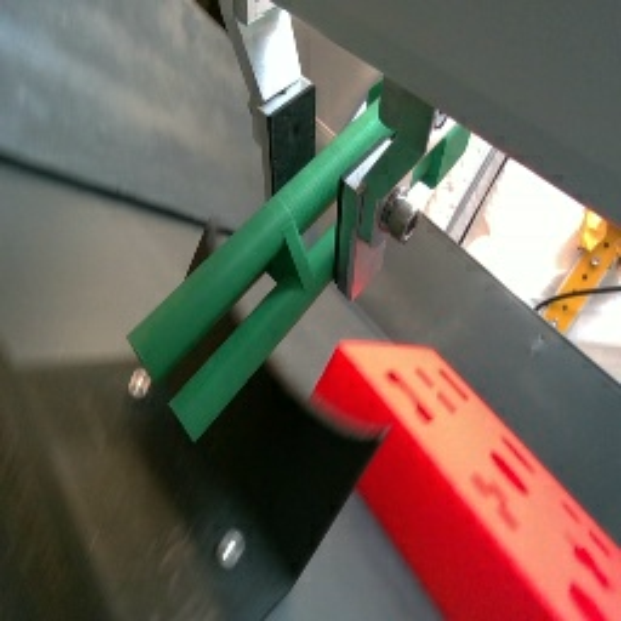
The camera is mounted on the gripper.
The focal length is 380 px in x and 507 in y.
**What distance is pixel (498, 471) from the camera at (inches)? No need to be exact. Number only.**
11

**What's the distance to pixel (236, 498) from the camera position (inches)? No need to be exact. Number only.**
7

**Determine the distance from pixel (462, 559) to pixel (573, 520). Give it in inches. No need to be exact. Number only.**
7

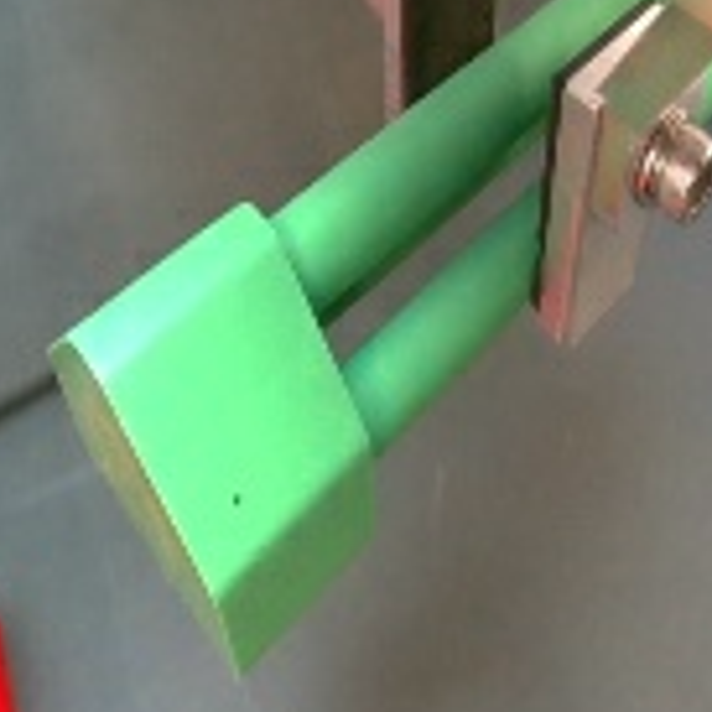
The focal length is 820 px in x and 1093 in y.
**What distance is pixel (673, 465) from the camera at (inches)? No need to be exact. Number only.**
10

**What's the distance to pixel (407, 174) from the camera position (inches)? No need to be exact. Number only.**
5

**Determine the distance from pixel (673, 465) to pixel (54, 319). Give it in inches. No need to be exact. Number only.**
8

